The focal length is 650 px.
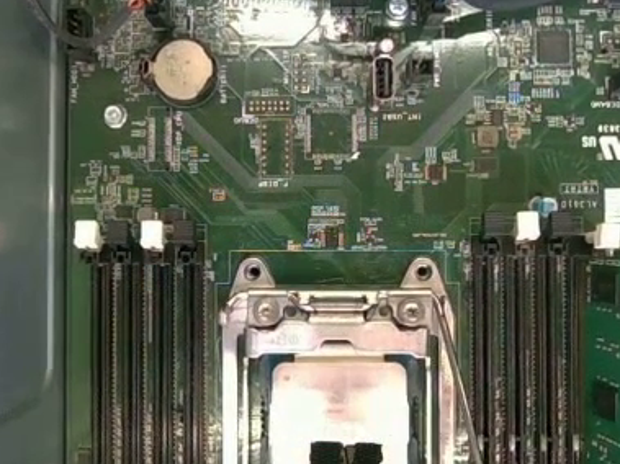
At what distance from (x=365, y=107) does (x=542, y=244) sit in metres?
0.072

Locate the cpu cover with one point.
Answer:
(331,307)

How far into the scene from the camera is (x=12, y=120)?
0.185 meters

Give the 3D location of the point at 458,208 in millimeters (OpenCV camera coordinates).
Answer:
(49, -8, 213)

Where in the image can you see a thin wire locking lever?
[460, 384]

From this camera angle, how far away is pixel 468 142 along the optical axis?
213 mm

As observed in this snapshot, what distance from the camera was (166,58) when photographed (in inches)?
8.28

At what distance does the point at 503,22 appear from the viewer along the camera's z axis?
214mm

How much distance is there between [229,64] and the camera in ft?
0.707

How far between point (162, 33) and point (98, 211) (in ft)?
0.208

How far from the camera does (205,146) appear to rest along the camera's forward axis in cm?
21.5

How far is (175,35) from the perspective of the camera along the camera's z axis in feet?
0.710

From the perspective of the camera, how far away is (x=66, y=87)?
217 millimetres

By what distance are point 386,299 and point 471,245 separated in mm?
33

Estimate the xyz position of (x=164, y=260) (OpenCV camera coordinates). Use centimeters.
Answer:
(-4.7, 0.9, 21.0)

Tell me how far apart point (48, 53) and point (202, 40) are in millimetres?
49
